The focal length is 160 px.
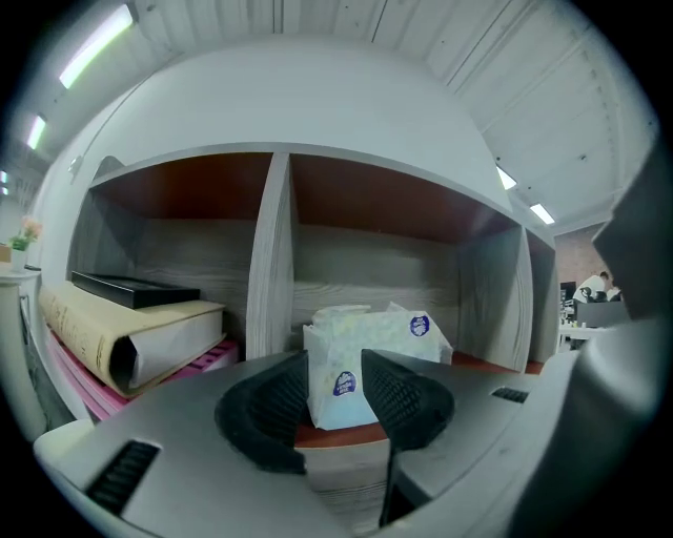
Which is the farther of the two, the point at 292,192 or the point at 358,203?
the point at 358,203

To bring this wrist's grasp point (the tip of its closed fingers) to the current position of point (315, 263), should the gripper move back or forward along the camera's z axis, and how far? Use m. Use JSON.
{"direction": "forward", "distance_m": 0.109}

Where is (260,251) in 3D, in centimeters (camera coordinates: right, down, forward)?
(-4.4, -1.0, 8.6)

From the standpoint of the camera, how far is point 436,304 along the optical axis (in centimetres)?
24.3

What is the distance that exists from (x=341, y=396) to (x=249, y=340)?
9.4cm

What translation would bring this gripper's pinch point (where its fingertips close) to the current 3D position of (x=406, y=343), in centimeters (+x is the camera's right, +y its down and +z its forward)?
(5.3, 1.2, 1.5)

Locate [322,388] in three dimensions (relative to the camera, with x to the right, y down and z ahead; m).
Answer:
(-0.012, 0.102, 0.116)

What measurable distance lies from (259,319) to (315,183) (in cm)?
12.0

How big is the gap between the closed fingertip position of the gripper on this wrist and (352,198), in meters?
0.13

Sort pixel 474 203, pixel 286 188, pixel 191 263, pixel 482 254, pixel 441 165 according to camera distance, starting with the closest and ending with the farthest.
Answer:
pixel 286 188 < pixel 474 203 < pixel 191 263 < pixel 482 254 < pixel 441 165

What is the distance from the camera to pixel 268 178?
9.2cm

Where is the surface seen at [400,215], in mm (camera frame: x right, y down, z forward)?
(78, -66, 183)

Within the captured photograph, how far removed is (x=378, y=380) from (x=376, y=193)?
0.15 metres

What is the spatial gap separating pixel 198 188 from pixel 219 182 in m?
0.03

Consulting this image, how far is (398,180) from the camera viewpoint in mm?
120

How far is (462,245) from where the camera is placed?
25.3 cm

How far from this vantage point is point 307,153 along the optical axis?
0.10 meters

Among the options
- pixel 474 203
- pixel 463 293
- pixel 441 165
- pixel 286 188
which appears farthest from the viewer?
pixel 441 165

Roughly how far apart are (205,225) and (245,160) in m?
0.16

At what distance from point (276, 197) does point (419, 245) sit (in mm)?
240

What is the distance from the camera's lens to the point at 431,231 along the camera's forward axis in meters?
0.22

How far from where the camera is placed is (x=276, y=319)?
0.350 ft

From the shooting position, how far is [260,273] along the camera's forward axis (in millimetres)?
84

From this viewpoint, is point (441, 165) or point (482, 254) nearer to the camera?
point (482, 254)

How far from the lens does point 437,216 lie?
0.17 meters

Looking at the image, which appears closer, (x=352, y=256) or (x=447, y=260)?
(x=352, y=256)

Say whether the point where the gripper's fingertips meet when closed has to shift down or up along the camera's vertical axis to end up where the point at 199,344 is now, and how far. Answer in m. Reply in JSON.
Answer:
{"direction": "down", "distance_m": 0.020}
